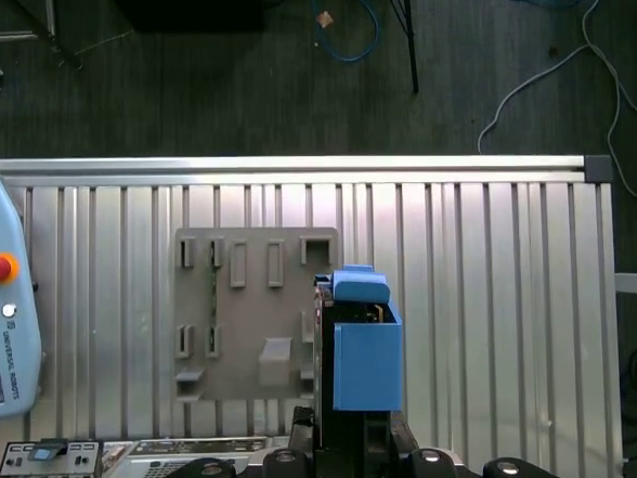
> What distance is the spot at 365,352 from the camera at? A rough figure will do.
That's 0.12 m.
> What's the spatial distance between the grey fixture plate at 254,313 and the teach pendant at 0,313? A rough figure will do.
Somewhere around 0.29 m.
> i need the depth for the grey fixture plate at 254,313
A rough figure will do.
That's 0.54 m.
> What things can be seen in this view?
In view are a grey plate with raised holders, a blue and black gripper, part of a Universal Robots teach pendant with a red button, a ribbed metal table, and cables on a dark floor.
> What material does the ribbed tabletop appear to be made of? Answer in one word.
Metal
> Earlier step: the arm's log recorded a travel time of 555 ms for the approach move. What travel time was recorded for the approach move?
The recorded travel time for the approach move was 555 ms.
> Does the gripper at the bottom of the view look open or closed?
The gripper looks closed, with its blue and black parts together.
